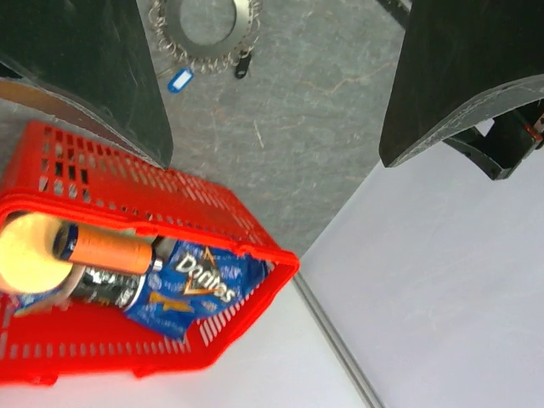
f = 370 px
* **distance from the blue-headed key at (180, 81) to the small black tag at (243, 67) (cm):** 11
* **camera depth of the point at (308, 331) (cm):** 99
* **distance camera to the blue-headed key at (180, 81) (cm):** 58
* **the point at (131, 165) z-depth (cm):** 58
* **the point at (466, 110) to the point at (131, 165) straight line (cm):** 56
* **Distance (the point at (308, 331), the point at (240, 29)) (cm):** 76
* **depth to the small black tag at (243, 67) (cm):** 61
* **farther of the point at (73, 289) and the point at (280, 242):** point at (280, 242)
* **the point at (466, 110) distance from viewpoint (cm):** 9
